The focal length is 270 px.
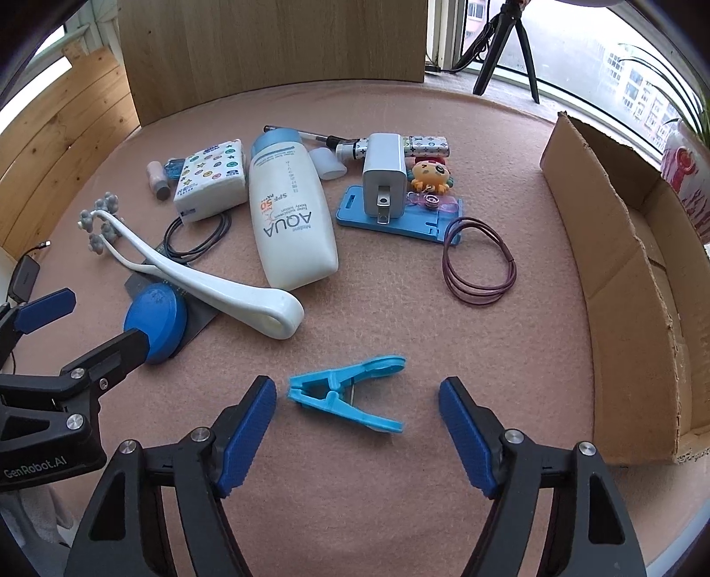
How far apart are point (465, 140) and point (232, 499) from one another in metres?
0.32

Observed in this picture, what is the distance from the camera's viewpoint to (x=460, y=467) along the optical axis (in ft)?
0.34

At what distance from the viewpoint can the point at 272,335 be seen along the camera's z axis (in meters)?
0.13

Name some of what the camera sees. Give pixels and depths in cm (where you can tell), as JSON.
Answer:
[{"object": "sunscreen bottle", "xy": [289, 213], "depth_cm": 13.7}, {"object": "light blue clothes peg", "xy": [351, 391], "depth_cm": 11.7}, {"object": "open cardboard box", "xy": [621, 266]}]

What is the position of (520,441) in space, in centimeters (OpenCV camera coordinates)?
(5.0, 4.1, 6.5)

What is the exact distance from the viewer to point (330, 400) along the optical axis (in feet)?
0.35

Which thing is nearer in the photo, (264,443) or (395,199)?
(264,443)

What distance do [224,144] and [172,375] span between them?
0.605ft

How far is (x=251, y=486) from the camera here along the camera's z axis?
10.2cm

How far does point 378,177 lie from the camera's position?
131 millimetres

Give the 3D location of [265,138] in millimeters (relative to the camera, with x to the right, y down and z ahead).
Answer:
(-70, -130, 173)

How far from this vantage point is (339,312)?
138 millimetres

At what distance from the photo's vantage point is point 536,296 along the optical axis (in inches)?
5.34

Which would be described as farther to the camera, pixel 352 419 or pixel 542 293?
pixel 542 293

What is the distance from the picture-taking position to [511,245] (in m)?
0.15

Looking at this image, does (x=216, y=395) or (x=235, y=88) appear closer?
(x=216, y=395)

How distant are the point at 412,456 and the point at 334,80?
0.45 m

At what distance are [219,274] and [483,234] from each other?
0.17 m
